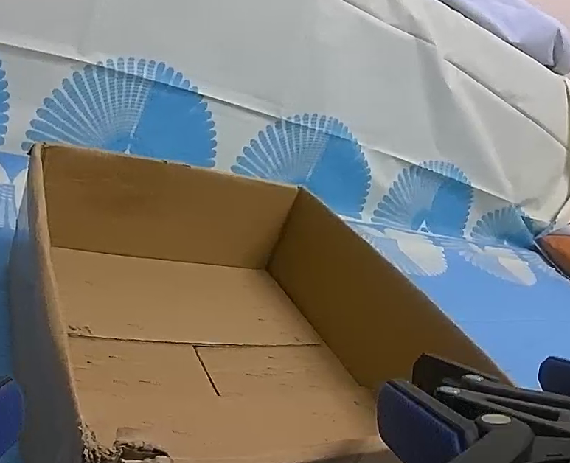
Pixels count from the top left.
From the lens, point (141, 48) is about 68.0 cm away.
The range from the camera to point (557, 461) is 8.7 cm.
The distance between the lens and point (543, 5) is 122.6 cm.
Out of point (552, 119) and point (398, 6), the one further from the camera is point (552, 119).
